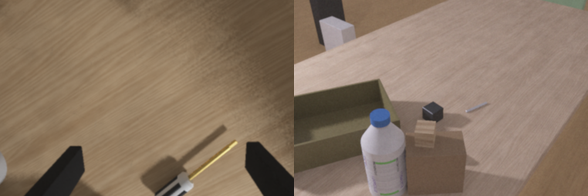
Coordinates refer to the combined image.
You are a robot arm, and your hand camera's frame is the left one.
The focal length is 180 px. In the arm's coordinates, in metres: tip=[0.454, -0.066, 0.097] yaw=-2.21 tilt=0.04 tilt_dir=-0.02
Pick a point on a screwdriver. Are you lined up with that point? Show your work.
Screwdriver: pixel (183, 182)
Going straight down, the gripper lands at: (165, 111)
Error right in the picture ≈ 0.017 m
Error up in the picture ≈ -0.075 m
Picture right, in the arm's axes = (cos(yaw), sin(yaw)) = (cos(-2.21), sin(-2.21)) = (-0.597, -0.803)
Picture up, in the arm's axes = (-sin(yaw), cos(yaw)) = (0.803, -0.597)
Move = error right · picture right + error up · picture up = 0.017 · (-0.597, -0.803) + (-0.075) · (0.803, -0.597) = (-0.070, 0.031) m
Target = tip + move = (0.454, -0.066) + (-0.070, 0.031) = (0.384, -0.035) m
Distance to move = √((-0.070)² + 0.031²) = 0.077 m
Lined up (within 0.02 m)? 0.077 ≥ 0.02, so no
